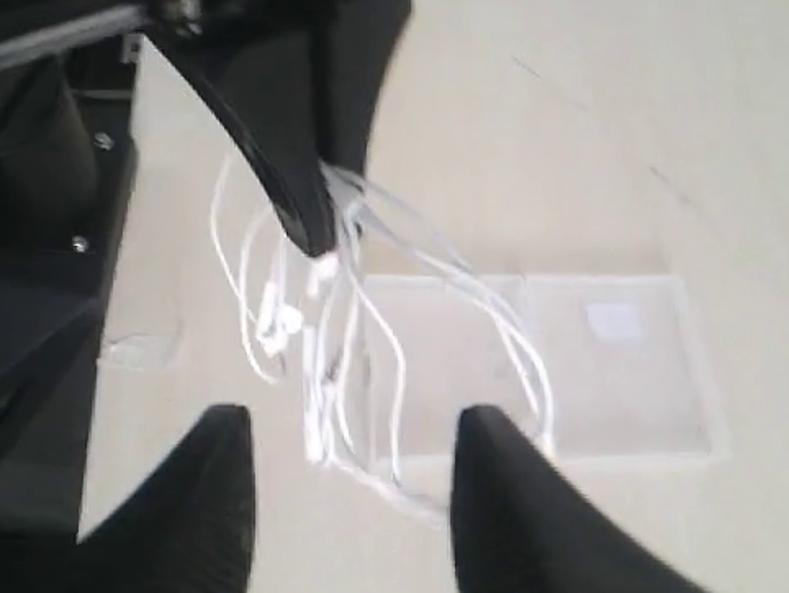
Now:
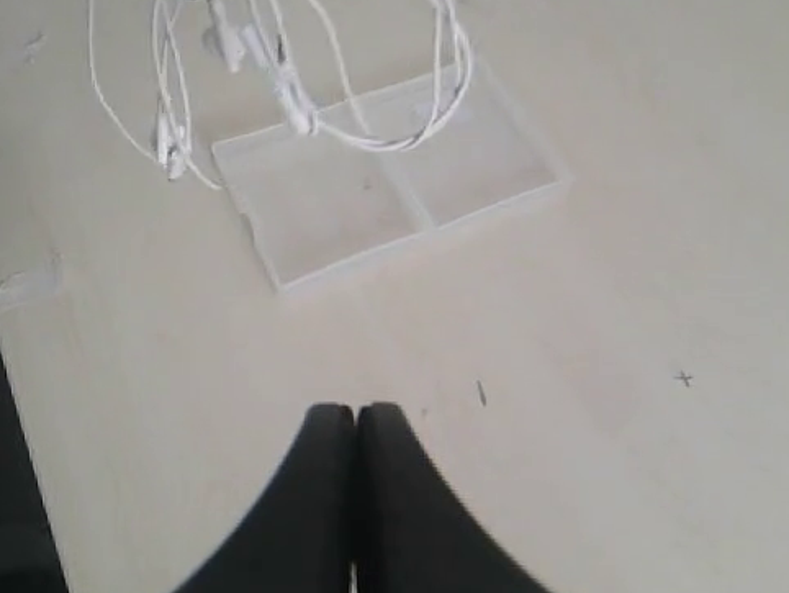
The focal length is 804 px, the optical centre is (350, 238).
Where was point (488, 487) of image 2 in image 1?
out of view
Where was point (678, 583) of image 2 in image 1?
out of view
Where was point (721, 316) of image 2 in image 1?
out of view
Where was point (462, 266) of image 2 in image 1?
hidden
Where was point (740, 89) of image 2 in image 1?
out of view
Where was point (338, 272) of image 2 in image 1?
[438, 462]
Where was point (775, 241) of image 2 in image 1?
out of view
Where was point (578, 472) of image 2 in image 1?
out of view
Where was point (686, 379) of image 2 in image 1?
out of view
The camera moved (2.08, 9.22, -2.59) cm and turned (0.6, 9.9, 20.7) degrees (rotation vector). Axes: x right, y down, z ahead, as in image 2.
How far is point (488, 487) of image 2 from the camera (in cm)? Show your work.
Match in image 1: out of view, so can't triangulate
Depth ≈ 39.5 cm
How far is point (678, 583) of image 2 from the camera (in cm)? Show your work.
Match in image 1: out of view, so can't triangulate
Depth ≈ 37.2 cm
